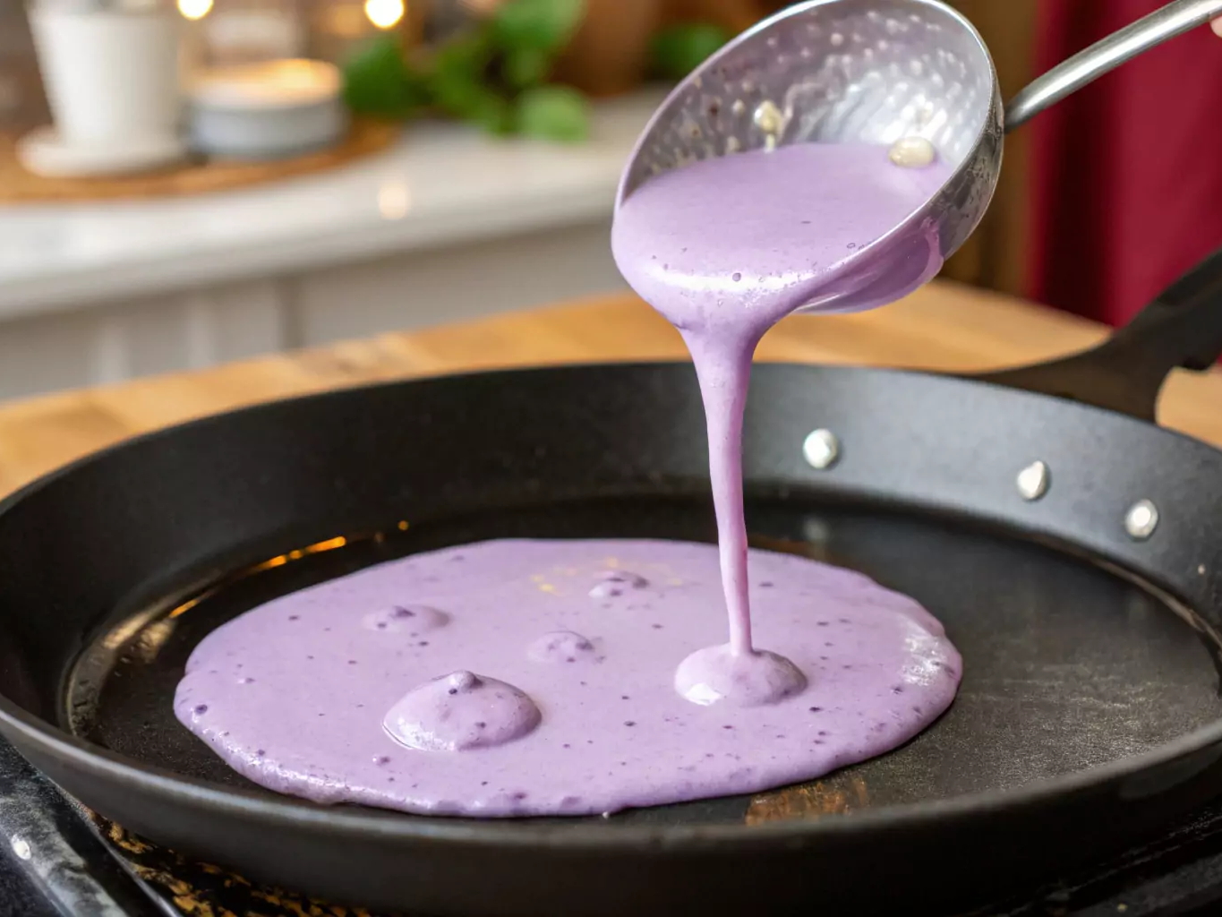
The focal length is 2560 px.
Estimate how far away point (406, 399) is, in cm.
67.8
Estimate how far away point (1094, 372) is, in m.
0.65
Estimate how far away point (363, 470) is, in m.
0.67
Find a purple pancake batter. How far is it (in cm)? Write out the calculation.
Location: (552, 678)
Endpoints: (175, 698), (956, 664)
Apparent size = √((956 - 175)² + (698 - 664)²) = 782 px
Actual size ≈ 17.4 cm
Depth = focal length × actual size / apparent size = 2560 × 17.4 / 782 = 57.0 cm
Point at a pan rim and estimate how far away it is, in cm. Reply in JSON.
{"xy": [608, 829], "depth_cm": 44.3}
